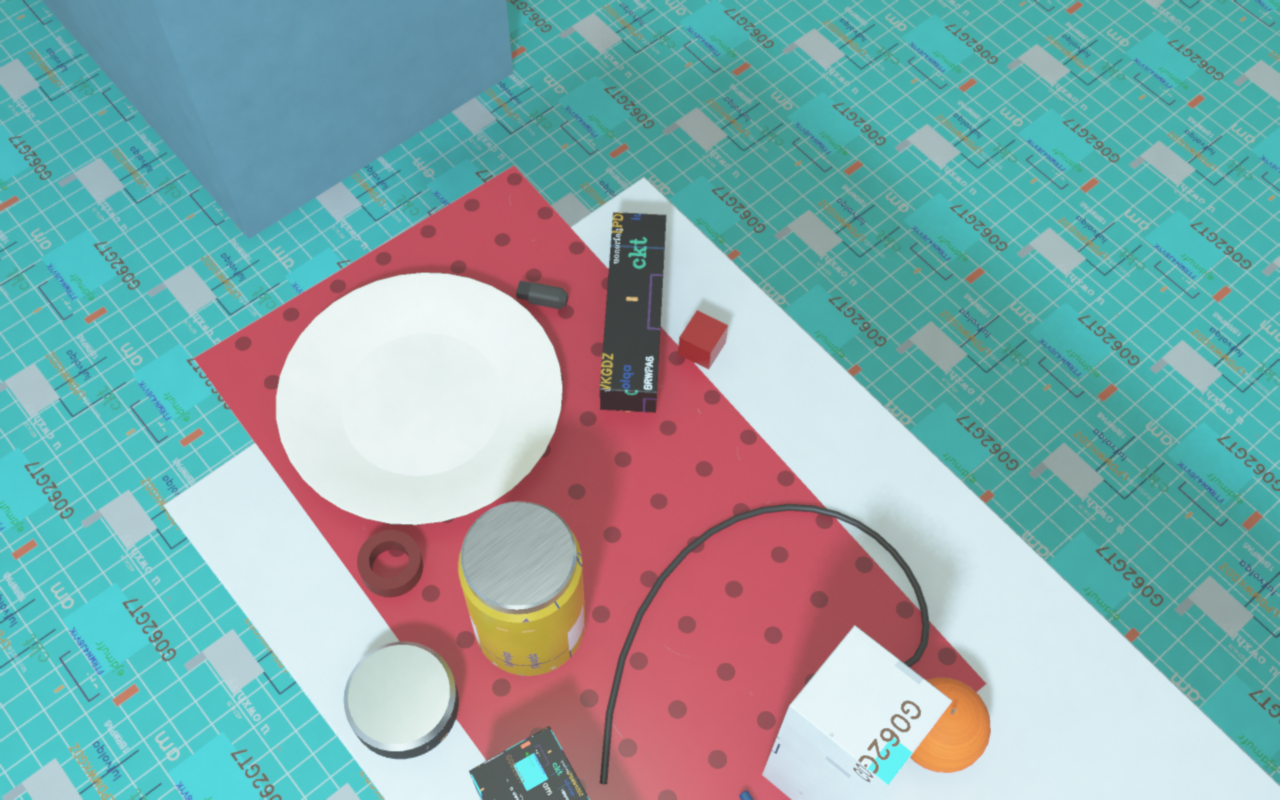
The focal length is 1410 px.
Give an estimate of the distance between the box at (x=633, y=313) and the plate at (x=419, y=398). about 0.20 metres
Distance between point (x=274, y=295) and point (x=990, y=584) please about 1.48 metres
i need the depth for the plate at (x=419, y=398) about 1.22 metres
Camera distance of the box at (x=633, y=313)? about 1.23 metres
